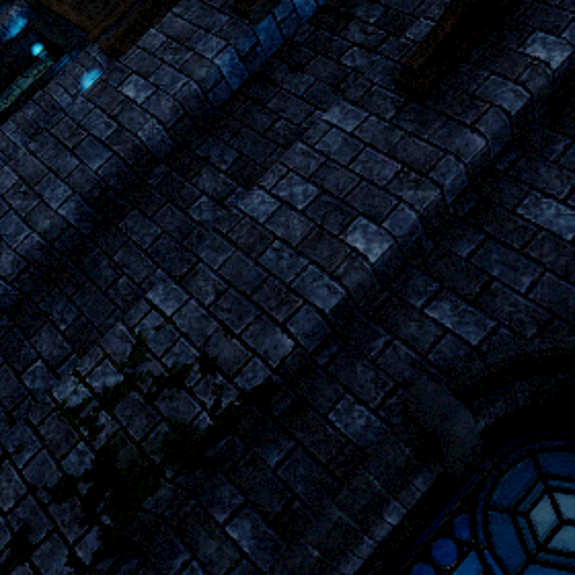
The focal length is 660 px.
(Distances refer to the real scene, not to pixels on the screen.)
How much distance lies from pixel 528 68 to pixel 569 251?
107 cm

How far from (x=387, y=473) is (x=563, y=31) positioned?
263 centimetres

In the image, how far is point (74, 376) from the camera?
3.72 m

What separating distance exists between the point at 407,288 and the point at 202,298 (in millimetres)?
1129

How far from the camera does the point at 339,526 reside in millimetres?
2789

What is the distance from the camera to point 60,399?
145 inches

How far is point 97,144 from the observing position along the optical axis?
15.5 ft

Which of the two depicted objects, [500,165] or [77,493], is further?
[500,165]

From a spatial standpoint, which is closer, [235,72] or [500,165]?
[500,165]

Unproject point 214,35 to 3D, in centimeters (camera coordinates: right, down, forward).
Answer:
(-50, -177, 485)

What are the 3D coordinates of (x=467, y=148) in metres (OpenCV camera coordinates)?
(0.97, -0.73, 3.53)

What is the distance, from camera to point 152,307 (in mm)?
3768

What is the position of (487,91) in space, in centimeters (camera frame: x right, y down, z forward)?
(112, -108, 366)

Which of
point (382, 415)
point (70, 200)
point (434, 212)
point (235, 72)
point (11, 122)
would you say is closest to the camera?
point (382, 415)

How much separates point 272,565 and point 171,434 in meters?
0.85

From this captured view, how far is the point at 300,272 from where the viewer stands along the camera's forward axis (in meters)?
3.51

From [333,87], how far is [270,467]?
2.63 meters

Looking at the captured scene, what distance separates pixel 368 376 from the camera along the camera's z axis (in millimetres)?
3363

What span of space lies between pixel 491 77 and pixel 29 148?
129 inches

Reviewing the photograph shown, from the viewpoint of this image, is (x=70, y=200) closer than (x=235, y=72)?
Yes

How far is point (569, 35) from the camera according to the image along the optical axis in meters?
3.65

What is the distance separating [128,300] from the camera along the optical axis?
427cm

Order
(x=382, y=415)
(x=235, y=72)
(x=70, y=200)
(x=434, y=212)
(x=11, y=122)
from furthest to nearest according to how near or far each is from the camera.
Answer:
(x=11, y=122), (x=235, y=72), (x=70, y=200), (x=434, y=212), (x=382, y=415)
